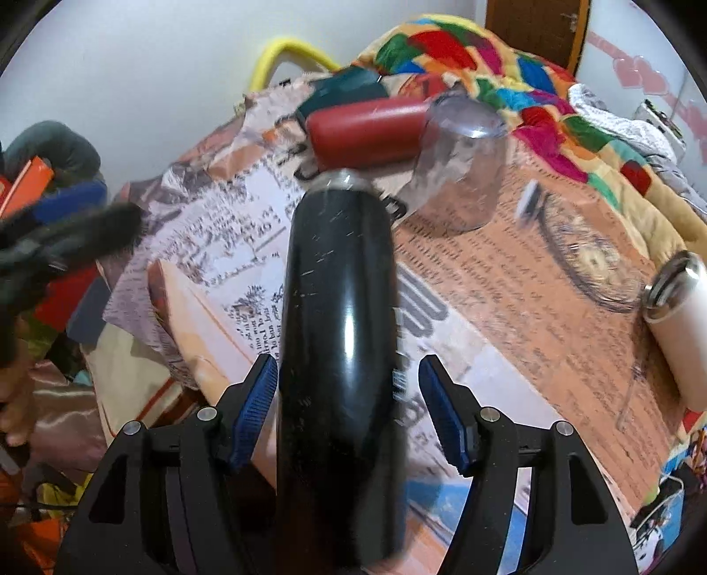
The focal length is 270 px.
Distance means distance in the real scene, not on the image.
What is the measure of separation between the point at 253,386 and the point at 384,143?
0.636 ft

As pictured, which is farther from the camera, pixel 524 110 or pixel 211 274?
pixel 524 110

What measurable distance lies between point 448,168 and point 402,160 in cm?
7.0

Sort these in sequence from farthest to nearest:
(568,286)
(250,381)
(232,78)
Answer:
(232,78)
(568,286)
(250,381)

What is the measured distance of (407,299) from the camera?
0.169 metres

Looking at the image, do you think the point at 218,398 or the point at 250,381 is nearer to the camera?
the point at 250,381

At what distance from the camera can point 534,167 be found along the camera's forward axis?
1.016 feet

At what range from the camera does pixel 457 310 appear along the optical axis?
0.161 m

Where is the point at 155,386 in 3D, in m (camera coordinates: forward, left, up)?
(0.385, 0.342, -0.170)

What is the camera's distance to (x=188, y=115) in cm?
83.4

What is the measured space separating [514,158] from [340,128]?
0.314m

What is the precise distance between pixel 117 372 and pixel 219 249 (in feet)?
1.520

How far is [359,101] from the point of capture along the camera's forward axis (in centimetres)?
20.2

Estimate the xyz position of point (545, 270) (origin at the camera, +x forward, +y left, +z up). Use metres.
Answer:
(0.161, -0.148, 0.016)

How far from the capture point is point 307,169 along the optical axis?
239 millimetres

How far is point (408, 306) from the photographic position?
167 mm

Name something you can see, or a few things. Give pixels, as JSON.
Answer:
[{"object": "black cup", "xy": [338, 310]}]

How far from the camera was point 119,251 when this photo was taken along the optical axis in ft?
0.211
